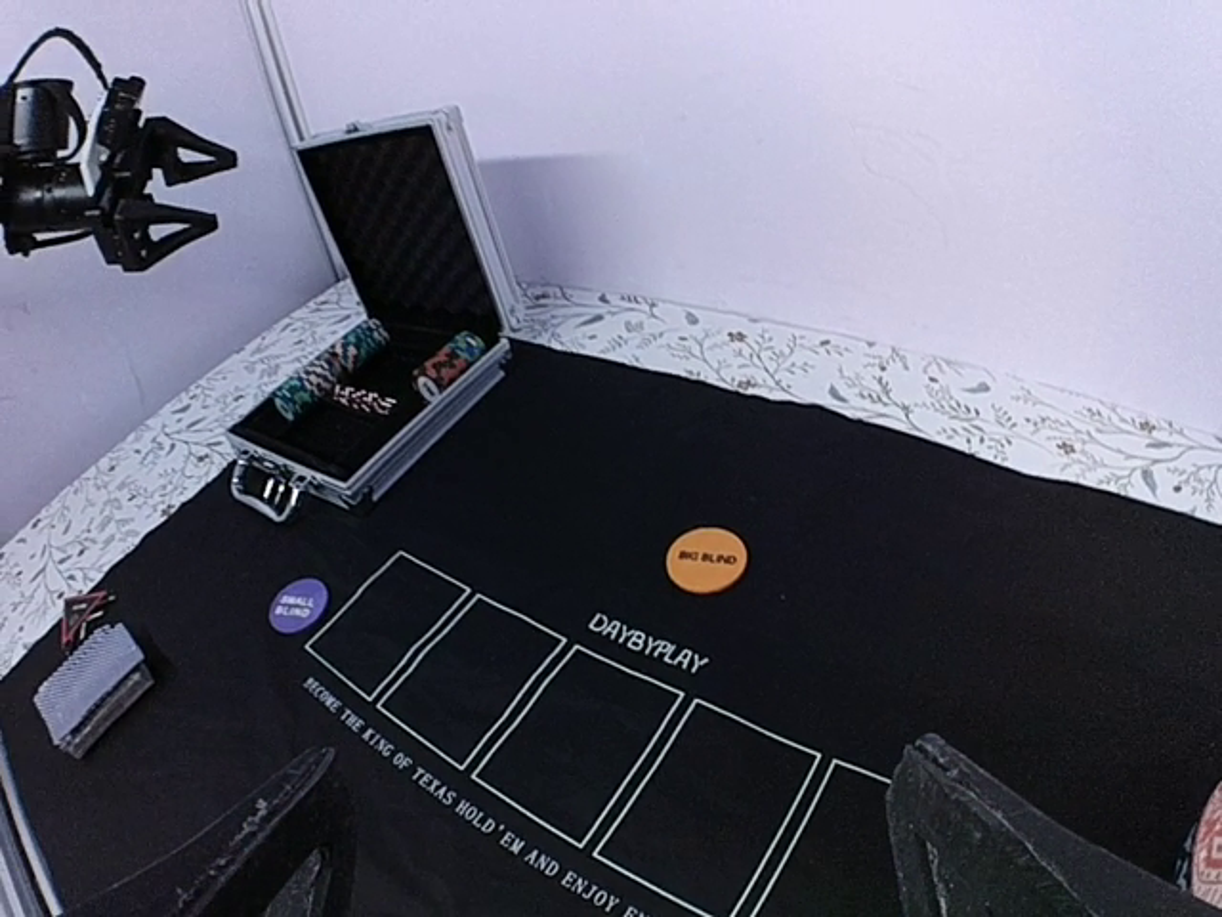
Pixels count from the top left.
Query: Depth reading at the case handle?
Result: 48.6 cm.
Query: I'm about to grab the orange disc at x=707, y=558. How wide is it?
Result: 4.7 cm.
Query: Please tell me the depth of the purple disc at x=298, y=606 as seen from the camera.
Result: 40.1 cm.
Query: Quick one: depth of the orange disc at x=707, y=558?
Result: 38.2 cm.
